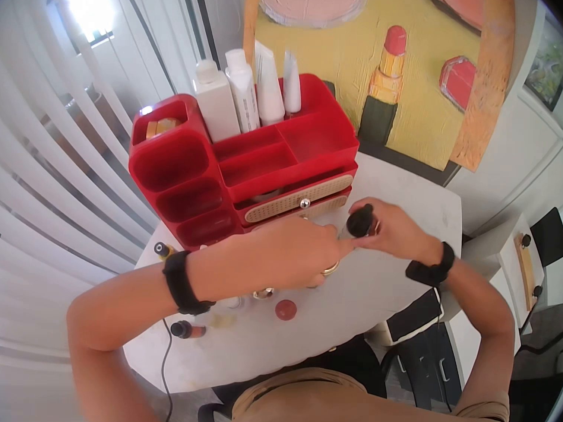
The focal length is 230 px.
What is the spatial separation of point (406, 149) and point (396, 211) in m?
0.505

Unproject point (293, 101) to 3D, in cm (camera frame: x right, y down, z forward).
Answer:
(2.4, -20.0, 38.4)

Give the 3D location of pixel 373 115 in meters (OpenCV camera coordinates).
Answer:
(0.317, -0.327, 0.687)

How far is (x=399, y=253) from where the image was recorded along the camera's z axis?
311 mm

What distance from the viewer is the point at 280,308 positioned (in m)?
0.307

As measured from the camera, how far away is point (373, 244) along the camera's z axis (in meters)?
0.339

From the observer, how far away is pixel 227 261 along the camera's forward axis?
0.192 m

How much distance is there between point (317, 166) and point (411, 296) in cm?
33.8

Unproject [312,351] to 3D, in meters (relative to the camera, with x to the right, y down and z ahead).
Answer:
(0.062, 0.268, 0.374)

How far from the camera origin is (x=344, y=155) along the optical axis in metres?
0.363

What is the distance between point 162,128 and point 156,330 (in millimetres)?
389

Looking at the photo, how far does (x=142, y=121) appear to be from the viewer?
29.1 centimetres

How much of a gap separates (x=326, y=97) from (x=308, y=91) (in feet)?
0.135

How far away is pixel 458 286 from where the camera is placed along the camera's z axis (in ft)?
0.859

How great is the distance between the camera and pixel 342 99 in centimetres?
69.9

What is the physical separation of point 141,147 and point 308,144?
256 millimetres

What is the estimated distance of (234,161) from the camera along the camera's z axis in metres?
0.357

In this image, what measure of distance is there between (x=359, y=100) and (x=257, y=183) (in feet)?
1.866
